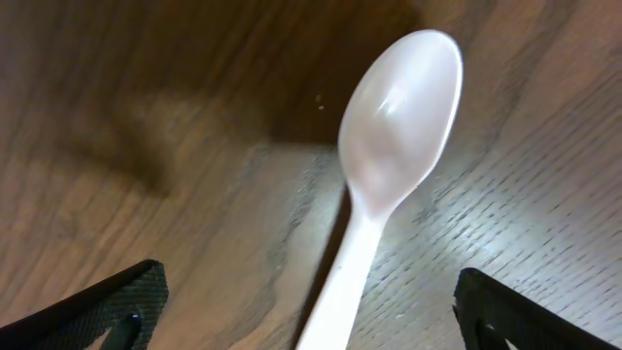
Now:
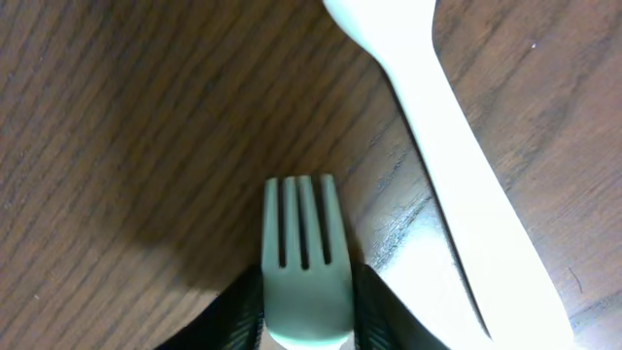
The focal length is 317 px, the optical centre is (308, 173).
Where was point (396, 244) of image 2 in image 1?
out of view
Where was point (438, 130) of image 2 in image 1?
out of view
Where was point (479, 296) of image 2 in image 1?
out of view
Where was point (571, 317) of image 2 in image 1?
out of view
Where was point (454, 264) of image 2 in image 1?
out of view
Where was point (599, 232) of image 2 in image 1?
out of view
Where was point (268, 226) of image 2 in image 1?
out of view
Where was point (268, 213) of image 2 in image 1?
out of view
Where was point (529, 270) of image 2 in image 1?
out of view
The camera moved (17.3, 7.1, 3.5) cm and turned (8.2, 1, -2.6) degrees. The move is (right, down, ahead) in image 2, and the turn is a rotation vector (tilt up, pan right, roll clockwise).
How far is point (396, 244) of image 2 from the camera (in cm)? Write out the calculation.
In image 1: out of view, so can't triangulate
Depth ≈ 9.2 cm
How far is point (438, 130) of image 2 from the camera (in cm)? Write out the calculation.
In image 1: out of view, so can't triangulate
Depth ≈ 8.2 cm
